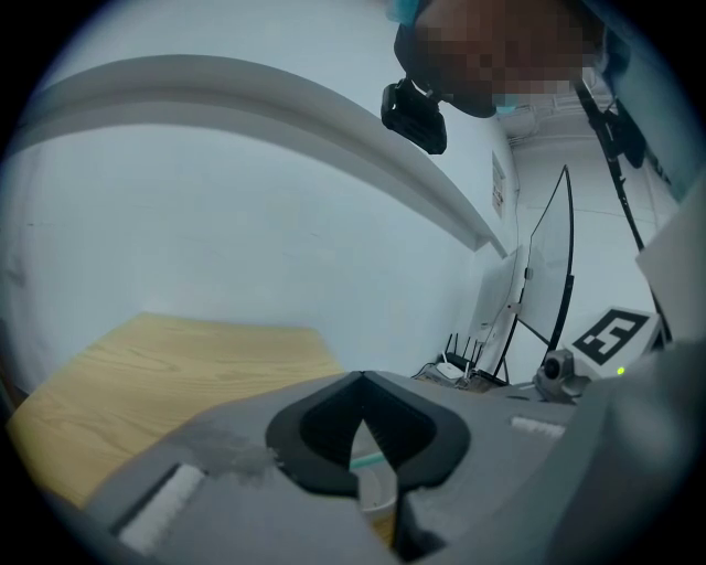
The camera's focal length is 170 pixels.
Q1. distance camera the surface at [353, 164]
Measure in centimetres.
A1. 55.3 centimeters

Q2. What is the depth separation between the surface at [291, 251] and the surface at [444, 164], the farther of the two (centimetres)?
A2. 8.5 centimeters

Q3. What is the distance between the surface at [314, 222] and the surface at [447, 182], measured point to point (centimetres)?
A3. 64.1 centimeters

